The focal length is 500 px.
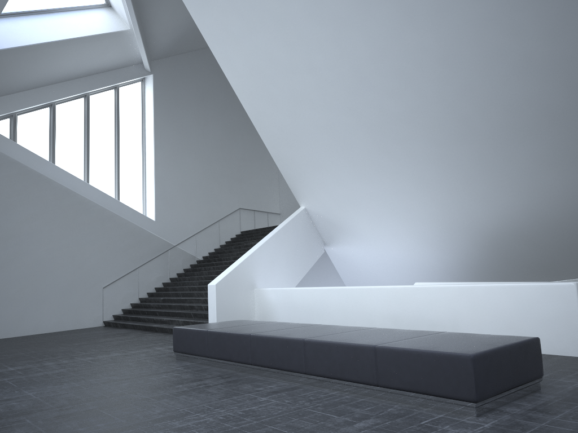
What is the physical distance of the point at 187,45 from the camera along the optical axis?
2102cm

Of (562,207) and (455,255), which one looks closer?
(562,207)

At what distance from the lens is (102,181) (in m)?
18.1

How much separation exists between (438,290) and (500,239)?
3673mm

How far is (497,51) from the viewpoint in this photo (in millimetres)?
8007

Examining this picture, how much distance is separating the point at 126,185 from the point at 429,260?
37.4 feet

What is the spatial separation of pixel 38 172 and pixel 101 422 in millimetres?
12419

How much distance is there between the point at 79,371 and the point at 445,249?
31.9ft

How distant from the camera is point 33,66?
47.9 ft

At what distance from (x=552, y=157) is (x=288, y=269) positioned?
8.49 metres

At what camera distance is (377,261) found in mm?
17165

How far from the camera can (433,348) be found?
5156 mm

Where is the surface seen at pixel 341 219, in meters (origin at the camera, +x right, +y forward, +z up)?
(1.69, 16.22, -0.08)

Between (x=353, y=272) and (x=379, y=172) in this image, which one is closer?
(x=379, y=172)

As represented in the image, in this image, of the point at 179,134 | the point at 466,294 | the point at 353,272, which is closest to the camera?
the point at 466,294

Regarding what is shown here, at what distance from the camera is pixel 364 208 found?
14.7m

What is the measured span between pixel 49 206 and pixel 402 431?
14.3 m

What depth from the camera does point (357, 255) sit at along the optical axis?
698 inches

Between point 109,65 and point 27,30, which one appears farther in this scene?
point 109,65

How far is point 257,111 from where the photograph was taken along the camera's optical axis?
45.9 feet

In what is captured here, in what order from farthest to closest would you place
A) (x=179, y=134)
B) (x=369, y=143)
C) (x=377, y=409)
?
(x=179, y=134) > (x=369, y=143) > (x=377, y=409)

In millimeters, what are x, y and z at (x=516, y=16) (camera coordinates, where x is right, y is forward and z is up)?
(3347, 7373, 2947)

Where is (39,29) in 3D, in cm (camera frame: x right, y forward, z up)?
(-708, 1419, 530)
